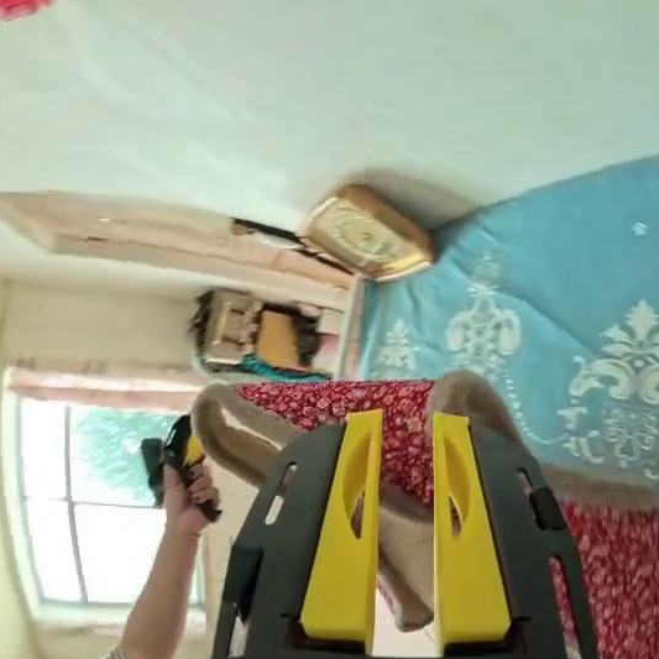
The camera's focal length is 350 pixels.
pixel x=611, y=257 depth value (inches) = 18.1
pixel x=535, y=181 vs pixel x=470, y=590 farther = pixel x=535, y=181
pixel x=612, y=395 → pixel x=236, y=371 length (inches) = 93.3
